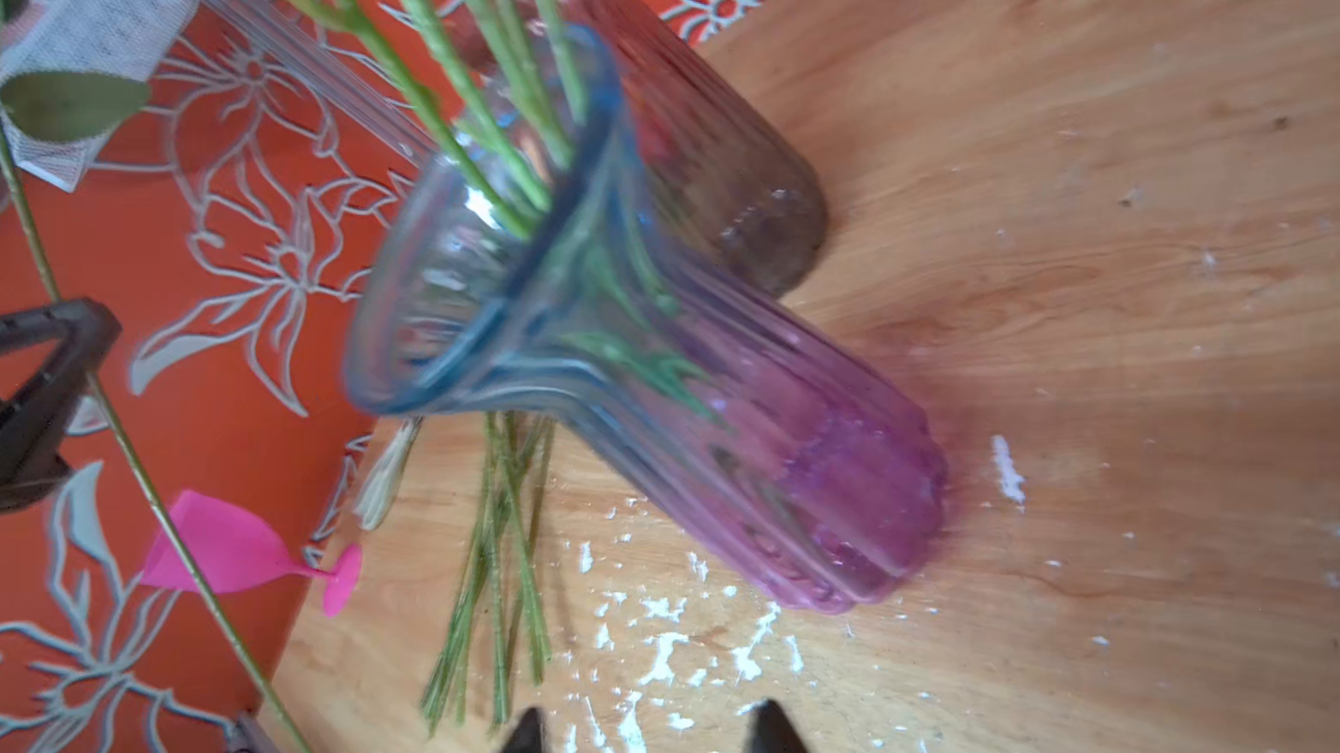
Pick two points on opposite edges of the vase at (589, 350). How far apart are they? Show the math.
Real size ≈ 20.7 cm
Opposite edges: (429, 166), (813, 608)
Size in the image = √((813 − 429)² + (608 − 166)²) = 586 px
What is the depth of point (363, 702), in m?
0.51
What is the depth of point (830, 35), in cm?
43.8
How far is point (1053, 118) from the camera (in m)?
0.29
